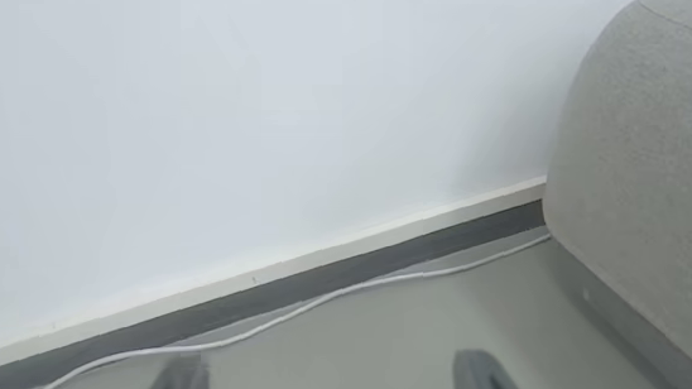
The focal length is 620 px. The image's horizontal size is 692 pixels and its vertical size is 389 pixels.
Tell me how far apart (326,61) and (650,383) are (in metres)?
0.470

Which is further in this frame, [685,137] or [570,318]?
[570,318]

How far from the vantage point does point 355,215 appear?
755 mm

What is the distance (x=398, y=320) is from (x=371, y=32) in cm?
32.2

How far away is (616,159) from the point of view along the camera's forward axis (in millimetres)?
543

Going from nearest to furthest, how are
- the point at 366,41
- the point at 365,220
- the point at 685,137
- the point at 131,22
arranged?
the point at 685,137
the point at 131,22
the point at 366,41
the point at 365,220

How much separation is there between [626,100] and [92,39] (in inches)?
17.70

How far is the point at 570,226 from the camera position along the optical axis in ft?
2.054

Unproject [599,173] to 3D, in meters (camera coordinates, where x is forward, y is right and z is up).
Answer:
(0.568, 0.230, 0.018)

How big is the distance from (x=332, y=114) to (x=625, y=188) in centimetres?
29.8

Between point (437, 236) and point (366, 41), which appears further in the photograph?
point (437, 236)

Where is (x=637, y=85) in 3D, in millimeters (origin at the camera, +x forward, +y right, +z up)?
(519, 236, 86)

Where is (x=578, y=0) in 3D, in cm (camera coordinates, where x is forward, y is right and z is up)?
(71.3, 25.3, 20.6)

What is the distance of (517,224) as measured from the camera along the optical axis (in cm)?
85.1

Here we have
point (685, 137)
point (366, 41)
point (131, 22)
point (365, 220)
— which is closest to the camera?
point (685, 137)

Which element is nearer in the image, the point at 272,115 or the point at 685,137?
the point at 685,137

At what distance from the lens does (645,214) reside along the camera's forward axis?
1.695 feet

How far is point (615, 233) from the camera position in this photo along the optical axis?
21.99 inches

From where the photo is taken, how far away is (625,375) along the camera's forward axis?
2.059 feet

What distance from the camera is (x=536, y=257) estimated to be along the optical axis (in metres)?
0.811

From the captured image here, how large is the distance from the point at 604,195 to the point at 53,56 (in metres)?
0.495

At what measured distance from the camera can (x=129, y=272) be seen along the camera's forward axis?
2.237 ft

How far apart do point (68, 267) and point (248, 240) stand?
0.196 m
